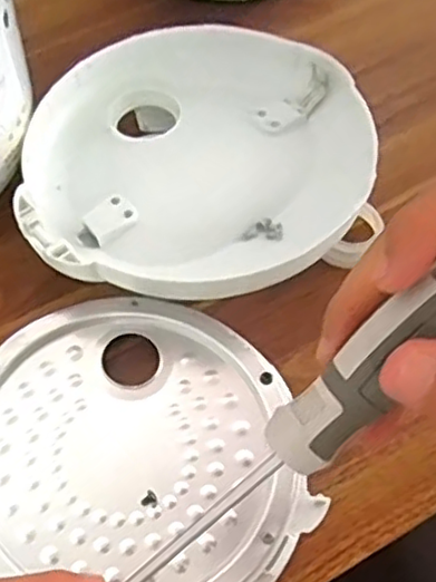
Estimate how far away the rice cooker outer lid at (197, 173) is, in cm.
45.3
